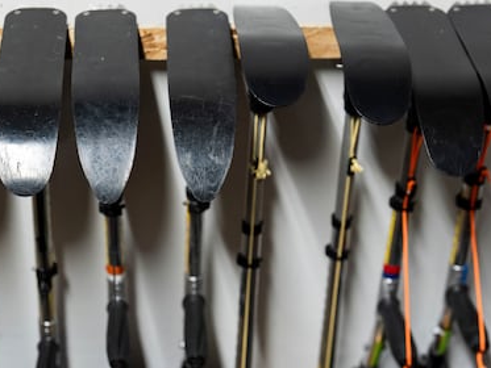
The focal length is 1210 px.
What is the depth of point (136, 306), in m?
2.25
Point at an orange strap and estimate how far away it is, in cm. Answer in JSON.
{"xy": [406, 246], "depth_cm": 210.6}
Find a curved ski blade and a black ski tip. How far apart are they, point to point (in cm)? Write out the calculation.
Curved ski blade: at (105, 97), depth: about 180.6 cm
Black ski tip: at (202, 97), depth: about 180.2 cm
Offset across the image: about 14.3 cm
Depth offset = 180.6 - 180.2 = 0.4 cm
Total distance = sqrt(offset across the image^2 + depth offset^2) = sqrt(14.3^2 + 0.4^2) = 14.3 cm
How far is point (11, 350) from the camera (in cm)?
228.7
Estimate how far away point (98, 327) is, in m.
2.27
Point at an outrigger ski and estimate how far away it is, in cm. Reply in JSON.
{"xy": [30, 178], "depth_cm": 175.8}
